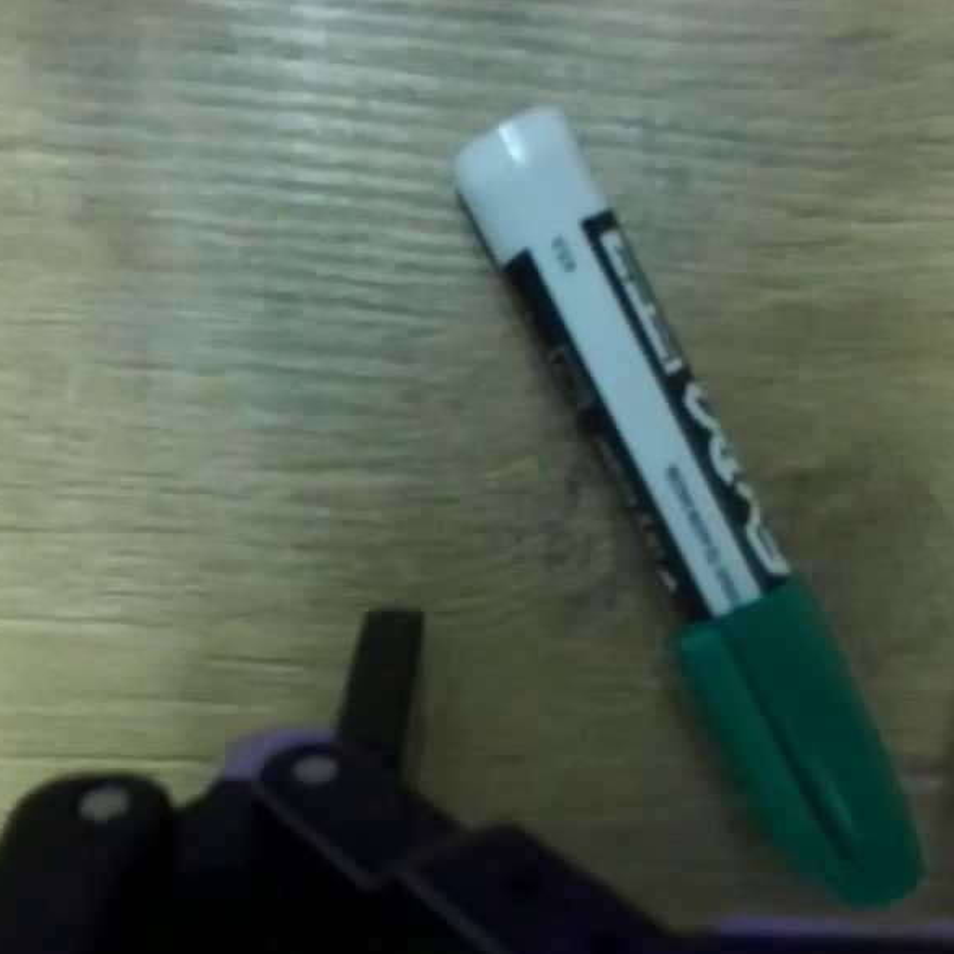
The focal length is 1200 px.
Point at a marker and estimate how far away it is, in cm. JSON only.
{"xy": [693, 506], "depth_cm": 16.9}
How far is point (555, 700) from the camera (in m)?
0.191
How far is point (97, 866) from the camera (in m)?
0.099
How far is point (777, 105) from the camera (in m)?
0.184
